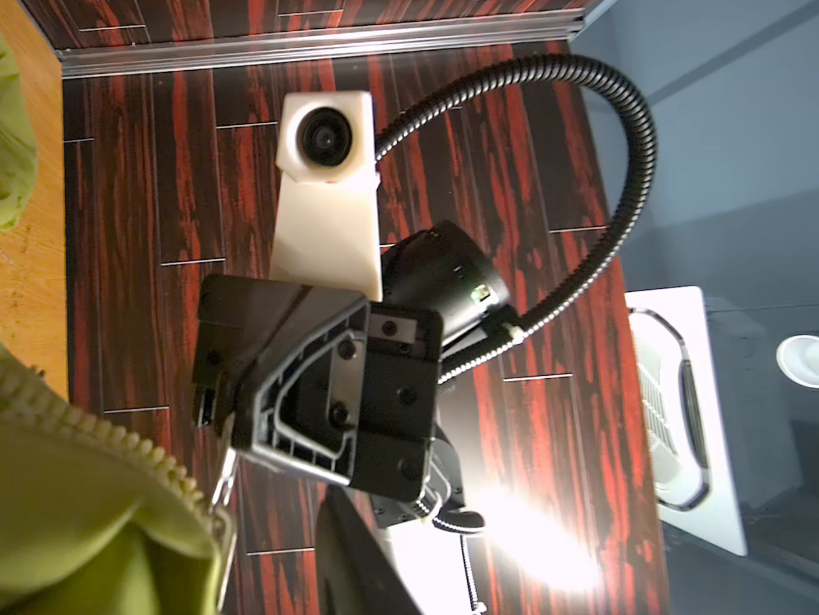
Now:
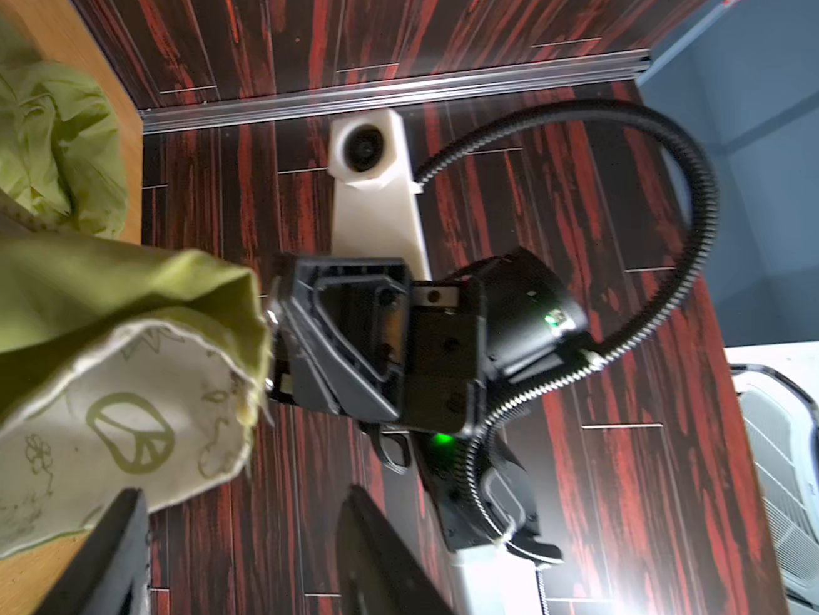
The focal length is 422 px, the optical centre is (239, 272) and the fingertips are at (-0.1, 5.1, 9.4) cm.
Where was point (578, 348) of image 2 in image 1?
[501, 322]
